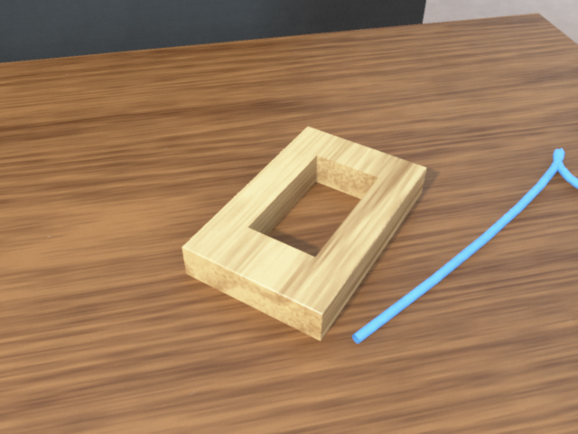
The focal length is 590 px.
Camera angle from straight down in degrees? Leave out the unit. 47
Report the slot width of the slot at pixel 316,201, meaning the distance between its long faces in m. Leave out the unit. 0.041
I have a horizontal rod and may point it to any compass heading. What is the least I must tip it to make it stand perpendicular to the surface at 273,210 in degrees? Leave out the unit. 0
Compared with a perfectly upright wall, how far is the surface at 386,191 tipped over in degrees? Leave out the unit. 90
